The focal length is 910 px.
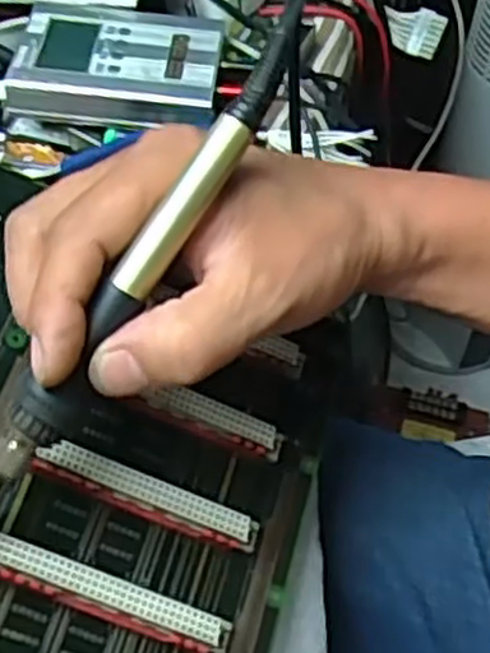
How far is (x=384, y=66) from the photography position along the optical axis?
59.6 cm

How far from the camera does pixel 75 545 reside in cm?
31.8

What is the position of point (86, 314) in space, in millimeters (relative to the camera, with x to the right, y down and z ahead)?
(-48, -4, 275)

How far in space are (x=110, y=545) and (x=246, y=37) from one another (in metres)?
0.281

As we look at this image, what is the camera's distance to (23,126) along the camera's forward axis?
46.2 centimetres

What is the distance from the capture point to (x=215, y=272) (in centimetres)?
27.9

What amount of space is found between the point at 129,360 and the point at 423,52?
0.385 metres

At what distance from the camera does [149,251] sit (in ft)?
0.911

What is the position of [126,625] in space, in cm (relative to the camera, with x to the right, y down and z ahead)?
(-3.9, 9.8, 31.1)

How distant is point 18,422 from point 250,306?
78mm

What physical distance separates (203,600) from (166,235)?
0.133 metres

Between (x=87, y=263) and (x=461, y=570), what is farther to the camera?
(x=461, y=570)

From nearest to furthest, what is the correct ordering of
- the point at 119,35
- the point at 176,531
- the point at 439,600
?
the point at 176,531 < the point at 439,600 < the point at 119,35

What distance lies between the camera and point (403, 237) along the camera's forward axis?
317 millimetres

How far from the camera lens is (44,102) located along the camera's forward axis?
1.427ft

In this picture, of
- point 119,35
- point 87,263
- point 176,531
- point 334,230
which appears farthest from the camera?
point 119,35

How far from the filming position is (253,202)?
0.287 metres

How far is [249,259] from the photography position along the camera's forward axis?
0.923 feet

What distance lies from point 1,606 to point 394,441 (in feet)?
0.715

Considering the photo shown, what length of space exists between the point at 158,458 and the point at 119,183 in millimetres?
111

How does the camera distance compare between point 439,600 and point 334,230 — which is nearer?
point 334,230

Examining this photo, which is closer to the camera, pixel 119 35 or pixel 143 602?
pixel 143 602

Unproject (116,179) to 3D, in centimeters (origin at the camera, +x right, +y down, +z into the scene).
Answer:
(-4.0, -4.6, 27.7)
